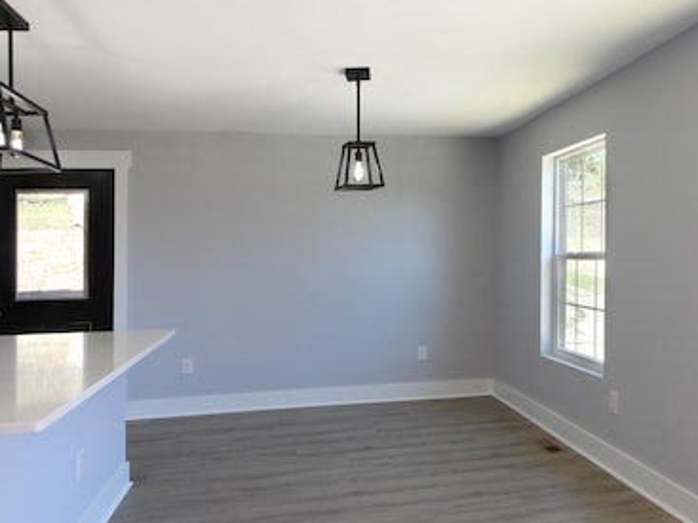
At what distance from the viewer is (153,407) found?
189 inches

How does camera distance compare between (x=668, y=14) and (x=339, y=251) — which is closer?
(x=668, y=14)

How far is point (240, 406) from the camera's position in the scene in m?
4.91

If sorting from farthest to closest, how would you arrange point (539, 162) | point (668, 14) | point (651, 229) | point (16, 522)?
1. point (539, 162)
2. point (651, 229)
3. point (668, 14)
4. point (16, 522)

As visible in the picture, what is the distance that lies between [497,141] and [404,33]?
8.67 feet

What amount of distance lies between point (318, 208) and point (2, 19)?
9.01 feet

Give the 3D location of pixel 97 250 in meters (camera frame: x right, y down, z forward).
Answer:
(-1.95, -0.07, 4.79)

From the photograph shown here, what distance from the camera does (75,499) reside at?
2.57m

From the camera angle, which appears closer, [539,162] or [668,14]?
[668,14]

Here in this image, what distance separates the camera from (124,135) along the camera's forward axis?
4.85m

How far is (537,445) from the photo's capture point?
3807 mm

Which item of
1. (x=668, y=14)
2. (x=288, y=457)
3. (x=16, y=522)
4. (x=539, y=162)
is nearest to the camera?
(x=16, y=522)

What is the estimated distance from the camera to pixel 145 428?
449 cm

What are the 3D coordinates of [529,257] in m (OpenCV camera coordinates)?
(1.43, -0.02, 4.60)

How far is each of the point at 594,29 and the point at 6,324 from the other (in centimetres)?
452

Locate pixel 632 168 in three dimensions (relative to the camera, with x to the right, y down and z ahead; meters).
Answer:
(1.56, -0.51, 3.20)

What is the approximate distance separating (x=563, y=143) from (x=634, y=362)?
162 centimetres

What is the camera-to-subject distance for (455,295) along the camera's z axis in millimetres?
5212

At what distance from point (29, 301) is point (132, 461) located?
5.72 ft

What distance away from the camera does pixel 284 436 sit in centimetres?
418

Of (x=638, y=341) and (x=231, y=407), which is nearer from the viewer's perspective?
(x=638, y=341)

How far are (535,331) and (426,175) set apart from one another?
164 cm

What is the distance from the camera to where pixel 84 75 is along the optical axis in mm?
3481
